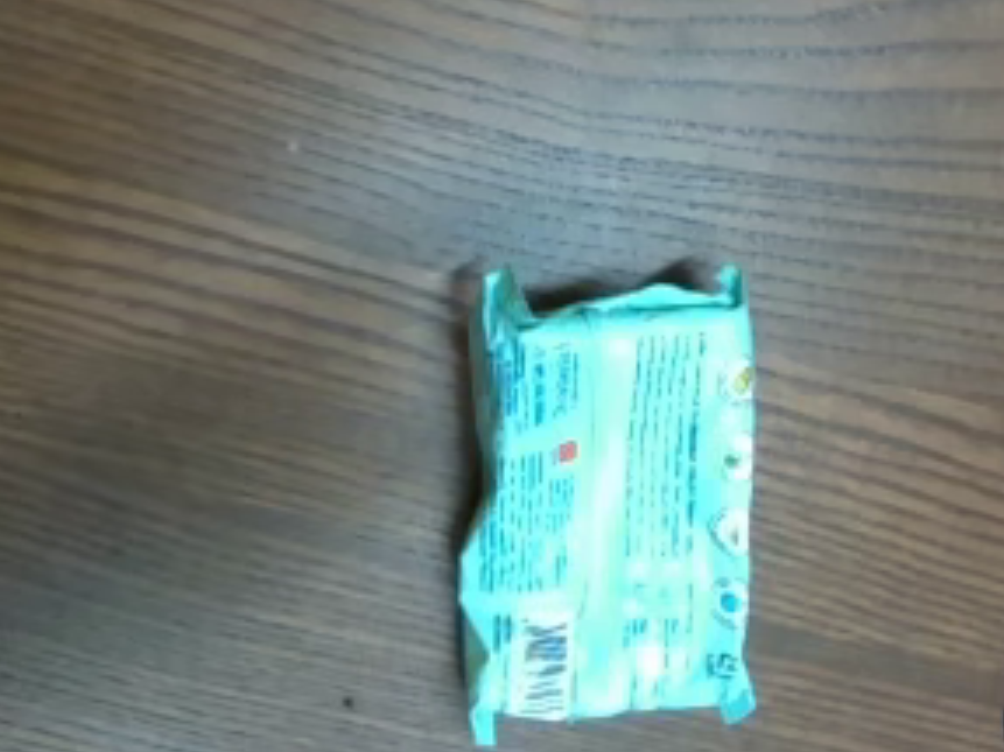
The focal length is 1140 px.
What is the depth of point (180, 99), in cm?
29.1
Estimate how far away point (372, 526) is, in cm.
30.2
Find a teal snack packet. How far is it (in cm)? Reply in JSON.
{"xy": [603, 557], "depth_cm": 28.8}
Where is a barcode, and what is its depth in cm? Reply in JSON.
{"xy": [543, 638], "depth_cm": 29.0}
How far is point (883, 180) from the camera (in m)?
0.319
